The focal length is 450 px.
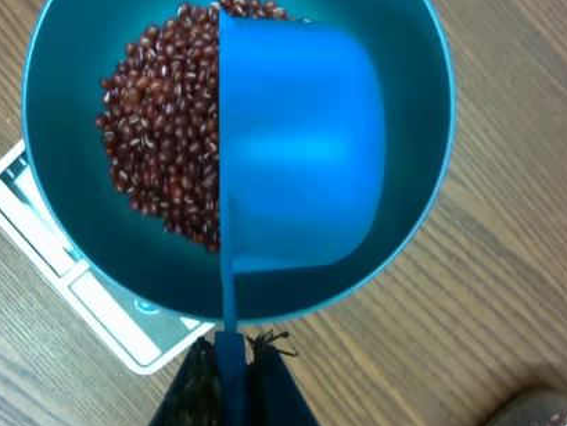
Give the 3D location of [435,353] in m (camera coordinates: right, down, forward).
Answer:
(0.097, 0.089, 0.298)

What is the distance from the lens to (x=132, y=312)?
25.9cm

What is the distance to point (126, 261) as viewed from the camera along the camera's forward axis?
18.9 cm

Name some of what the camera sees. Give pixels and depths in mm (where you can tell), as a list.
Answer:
- white scale (51, 239)
- small blue scoop (300, 150)
- blue bowl (419, 79): 188 mm

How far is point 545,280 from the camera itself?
300 millimetres

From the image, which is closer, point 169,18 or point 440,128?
point 440,128

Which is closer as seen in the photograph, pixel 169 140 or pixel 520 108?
pixel 169 140

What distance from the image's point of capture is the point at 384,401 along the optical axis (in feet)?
0.977

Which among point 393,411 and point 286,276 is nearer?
point 286,276

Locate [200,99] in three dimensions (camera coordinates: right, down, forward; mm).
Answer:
(-40, -54, 209)

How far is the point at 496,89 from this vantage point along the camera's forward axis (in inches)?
11.22

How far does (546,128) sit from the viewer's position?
0.953ft

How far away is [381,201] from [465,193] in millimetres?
115

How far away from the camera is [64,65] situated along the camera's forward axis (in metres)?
0.179

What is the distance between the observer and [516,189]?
0.292 meters

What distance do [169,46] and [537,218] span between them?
0.245 metres

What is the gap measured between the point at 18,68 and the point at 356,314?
0.257m

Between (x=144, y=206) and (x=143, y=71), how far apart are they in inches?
2.55
